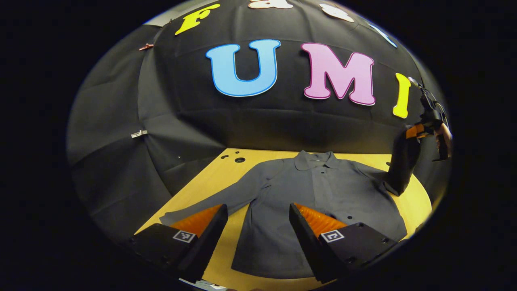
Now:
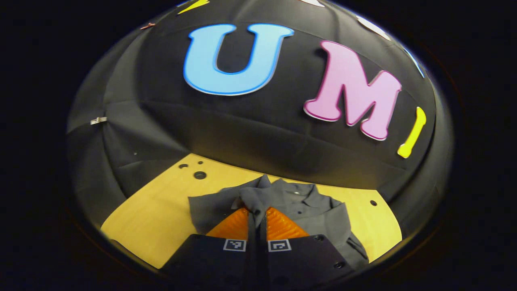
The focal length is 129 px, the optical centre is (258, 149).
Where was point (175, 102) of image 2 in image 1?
[209, 107]
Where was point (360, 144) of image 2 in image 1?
[356, 111]
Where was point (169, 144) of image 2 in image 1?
[208, 143]
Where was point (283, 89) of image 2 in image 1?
[287, 84]
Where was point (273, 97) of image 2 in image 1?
[282, 91]
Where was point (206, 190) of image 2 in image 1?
[247, 168]
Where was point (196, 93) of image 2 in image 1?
[228, 98]
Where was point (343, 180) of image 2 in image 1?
[354, 144]
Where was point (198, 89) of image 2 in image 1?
[228, 95]
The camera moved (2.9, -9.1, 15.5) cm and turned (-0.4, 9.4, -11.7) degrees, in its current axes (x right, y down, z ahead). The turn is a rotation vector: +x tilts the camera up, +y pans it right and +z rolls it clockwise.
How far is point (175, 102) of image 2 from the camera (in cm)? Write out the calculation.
Match in image 1: (209, 107)
Lens distortion: too large to triangulate
Estimated depth ≈ 37.7 cm
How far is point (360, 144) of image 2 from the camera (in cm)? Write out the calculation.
Match in image 1: (356, 111)
Lens distortion: too large to triangulate
Estimated depth ≈ 35.1 cm
